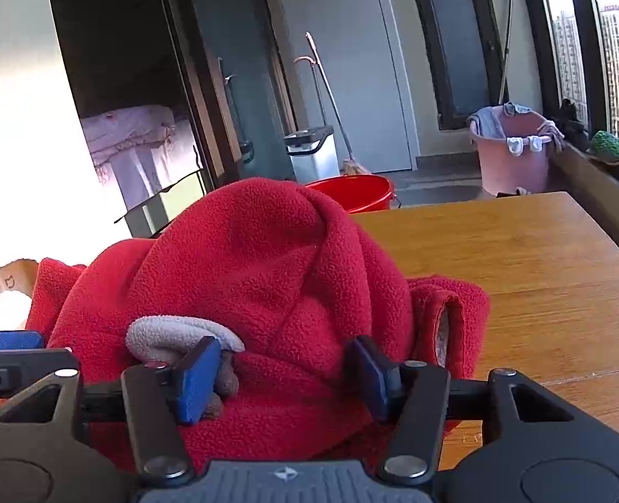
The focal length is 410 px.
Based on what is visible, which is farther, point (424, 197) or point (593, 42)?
point (424, 197)

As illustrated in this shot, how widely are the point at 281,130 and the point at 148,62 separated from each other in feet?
2.990

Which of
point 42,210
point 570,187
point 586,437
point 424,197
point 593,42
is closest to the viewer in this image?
point 586,437

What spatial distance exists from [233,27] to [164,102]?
1.954ft

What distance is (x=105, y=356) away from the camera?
0.472 ft

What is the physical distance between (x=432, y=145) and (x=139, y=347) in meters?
2.428

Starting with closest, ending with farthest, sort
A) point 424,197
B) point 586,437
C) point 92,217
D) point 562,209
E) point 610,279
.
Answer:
point 586,437, point 610,279, point 562,209, point 92,217, point 424,197

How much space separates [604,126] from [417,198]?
988 mm

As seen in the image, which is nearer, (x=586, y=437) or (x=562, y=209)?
(x=586, y=437)

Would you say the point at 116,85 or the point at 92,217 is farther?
the point at 116,85

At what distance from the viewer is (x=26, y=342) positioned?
0.689 feet

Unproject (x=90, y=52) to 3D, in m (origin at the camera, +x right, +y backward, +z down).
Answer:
(-0.913, -1.393, -0.850)

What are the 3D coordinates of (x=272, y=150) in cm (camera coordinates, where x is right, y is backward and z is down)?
(-20.9, -231.1, -58.4)

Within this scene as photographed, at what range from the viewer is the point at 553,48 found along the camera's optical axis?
1.728 meters

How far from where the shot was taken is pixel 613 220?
3.804 feet

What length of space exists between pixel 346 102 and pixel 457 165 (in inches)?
29.61

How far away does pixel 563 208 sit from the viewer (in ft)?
1.181

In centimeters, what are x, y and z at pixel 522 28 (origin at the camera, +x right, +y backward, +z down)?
(122.4, -182.3, -125.3)

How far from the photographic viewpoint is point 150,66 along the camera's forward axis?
1.700 meters

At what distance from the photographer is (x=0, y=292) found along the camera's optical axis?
37.7 cm

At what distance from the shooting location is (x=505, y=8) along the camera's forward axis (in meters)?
1.800

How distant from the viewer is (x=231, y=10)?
2030 mm

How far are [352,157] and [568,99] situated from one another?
126.1 cm
